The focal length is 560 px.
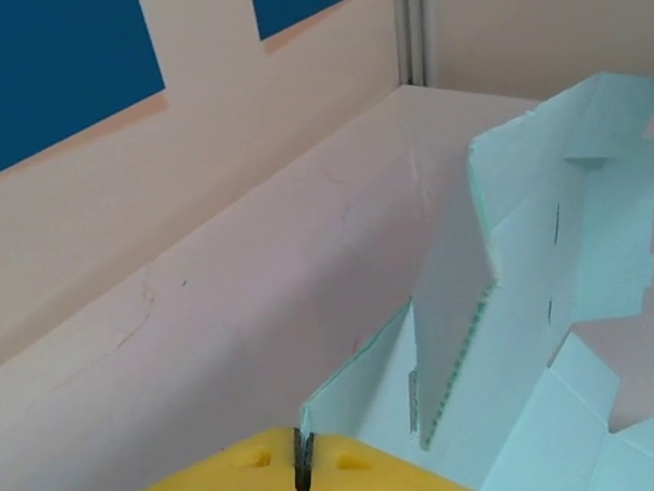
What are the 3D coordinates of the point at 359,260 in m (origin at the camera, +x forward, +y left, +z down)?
(0.450, -0.026, 0.012)

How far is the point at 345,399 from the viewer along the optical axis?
0.335 ft

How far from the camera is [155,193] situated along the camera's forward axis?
49.7 cm

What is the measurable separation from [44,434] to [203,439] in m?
0.109

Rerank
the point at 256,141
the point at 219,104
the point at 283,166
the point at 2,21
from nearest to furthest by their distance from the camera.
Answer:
the point at 2,21 < the point at 219,104 < the point at 256,141 < the point at 283,166

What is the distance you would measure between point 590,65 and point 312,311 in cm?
48.2

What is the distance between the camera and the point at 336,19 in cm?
64.5

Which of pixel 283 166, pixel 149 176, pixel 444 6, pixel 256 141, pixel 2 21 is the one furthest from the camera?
pixel 444 6

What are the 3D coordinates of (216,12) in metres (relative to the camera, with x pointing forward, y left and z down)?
(0.505, 0.101, -0.212)

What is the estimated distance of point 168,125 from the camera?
0.492 m

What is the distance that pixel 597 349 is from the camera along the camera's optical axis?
34.5 centimetres

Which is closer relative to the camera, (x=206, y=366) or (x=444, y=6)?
(x=206, y=366)

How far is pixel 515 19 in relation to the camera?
688mm

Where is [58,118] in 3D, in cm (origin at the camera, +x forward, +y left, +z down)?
(41.0, 20.2, -9.6)

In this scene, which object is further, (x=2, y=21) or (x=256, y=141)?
(x=256, y=141)

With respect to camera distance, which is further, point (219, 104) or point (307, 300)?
point (219, 104)

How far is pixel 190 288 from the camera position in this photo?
0.450m

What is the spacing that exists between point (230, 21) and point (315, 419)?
0.498m

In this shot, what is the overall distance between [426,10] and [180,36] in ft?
1.258

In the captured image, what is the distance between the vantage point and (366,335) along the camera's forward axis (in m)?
0.380

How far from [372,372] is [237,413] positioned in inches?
9.96

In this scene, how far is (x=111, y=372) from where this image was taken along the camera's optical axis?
0.383m

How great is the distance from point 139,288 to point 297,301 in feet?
0.459
